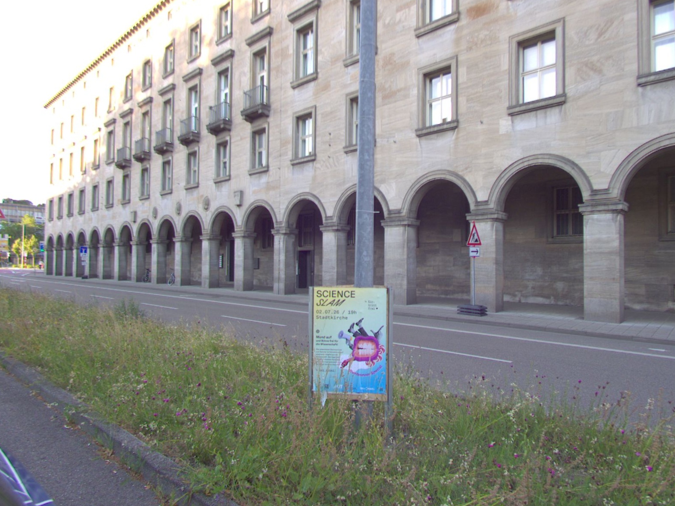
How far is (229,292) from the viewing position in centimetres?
2484

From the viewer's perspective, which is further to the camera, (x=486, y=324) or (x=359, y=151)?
(x=486, y=324)

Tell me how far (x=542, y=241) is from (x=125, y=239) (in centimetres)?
3328

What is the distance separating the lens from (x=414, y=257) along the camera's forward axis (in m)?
17.1

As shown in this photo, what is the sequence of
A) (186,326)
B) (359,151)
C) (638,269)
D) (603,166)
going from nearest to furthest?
1. (359,151)
2. (186,326)
3. (603,166)
4. (638,269)

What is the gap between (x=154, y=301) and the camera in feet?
62.6

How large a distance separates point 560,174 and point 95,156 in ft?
135

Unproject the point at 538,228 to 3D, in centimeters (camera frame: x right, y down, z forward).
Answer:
(787, -95, 1660)

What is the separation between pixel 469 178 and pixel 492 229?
1.95m

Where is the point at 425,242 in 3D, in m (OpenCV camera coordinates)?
(4.16, -0.46, 20.15)

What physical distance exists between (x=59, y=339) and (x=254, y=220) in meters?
18.4

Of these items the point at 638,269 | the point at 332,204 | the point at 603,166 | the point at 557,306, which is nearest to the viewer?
the point at 603,166

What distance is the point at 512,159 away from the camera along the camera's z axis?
1395 cm

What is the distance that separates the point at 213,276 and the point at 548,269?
19159 mm

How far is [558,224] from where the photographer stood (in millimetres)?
16298

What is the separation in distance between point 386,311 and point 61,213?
4611 centimetres

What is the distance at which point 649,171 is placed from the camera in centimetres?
1417

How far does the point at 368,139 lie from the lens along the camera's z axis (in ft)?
12.0

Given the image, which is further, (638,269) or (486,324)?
(638,269)

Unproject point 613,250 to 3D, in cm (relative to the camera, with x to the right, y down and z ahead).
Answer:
(781, -6, 1193)

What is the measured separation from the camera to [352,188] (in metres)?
18.7

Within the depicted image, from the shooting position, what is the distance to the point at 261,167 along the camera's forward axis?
2390cm

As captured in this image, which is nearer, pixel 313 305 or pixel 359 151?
pixel 359 151
